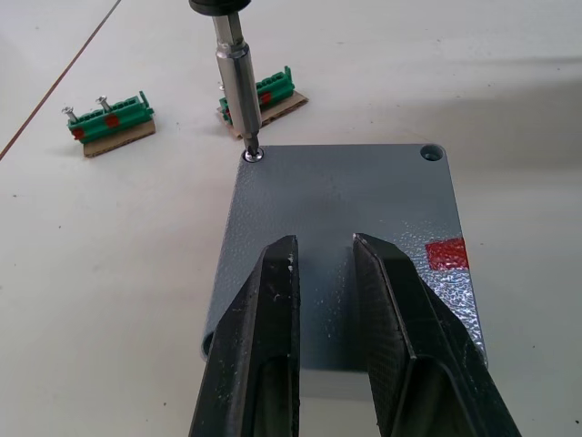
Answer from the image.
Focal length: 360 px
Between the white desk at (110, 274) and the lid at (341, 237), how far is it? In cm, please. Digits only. 12.3
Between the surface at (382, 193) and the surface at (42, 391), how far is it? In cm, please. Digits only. 15.8
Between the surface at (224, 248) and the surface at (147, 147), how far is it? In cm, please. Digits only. 14.2
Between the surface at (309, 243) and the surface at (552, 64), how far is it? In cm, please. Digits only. 23.0
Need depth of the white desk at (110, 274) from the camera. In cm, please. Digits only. 17.3
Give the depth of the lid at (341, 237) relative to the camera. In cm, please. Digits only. 10.9
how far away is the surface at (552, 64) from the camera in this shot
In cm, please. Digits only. 23.0
